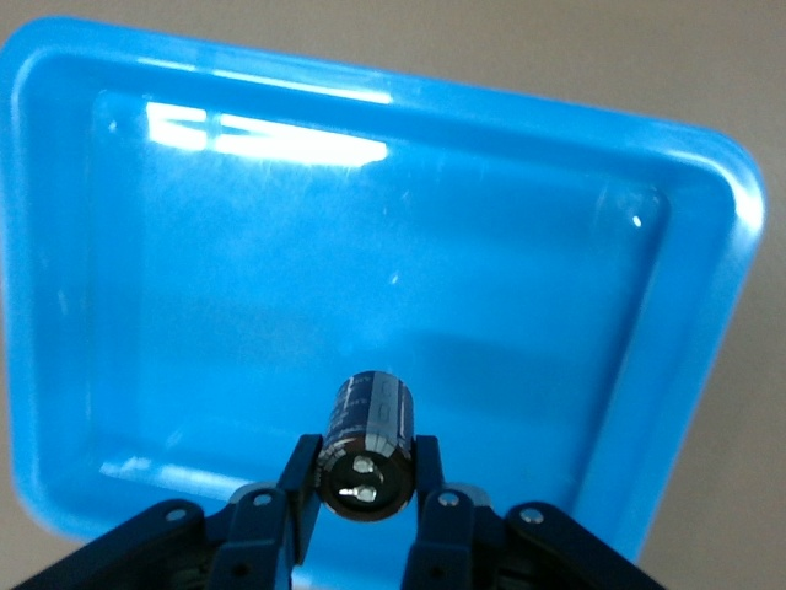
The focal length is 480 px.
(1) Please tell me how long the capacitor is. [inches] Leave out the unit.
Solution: 1.9
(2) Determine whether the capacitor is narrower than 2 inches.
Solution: yes
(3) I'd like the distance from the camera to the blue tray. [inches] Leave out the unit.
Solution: 7.6
